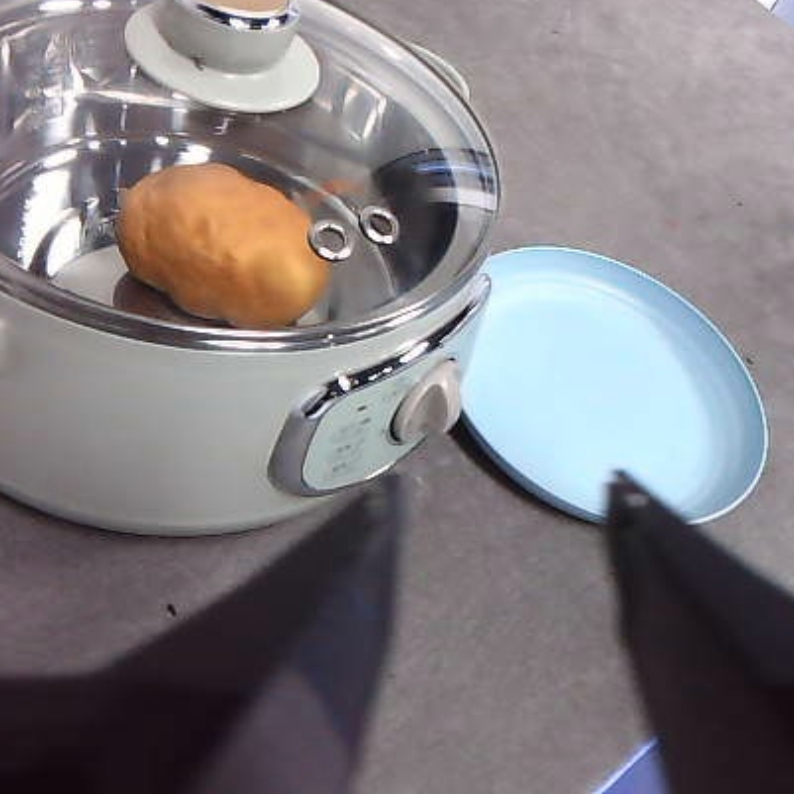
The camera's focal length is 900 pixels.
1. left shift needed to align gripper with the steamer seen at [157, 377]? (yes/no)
yes
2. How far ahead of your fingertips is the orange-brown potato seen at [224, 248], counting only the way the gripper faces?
230 mm.
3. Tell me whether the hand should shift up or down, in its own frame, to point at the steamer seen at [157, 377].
Move down.
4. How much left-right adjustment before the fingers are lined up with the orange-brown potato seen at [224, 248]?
111 mm left or so.
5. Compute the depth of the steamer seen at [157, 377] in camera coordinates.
I'd say 291 mm.
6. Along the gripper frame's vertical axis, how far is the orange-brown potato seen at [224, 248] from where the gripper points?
Move 27 mm down.
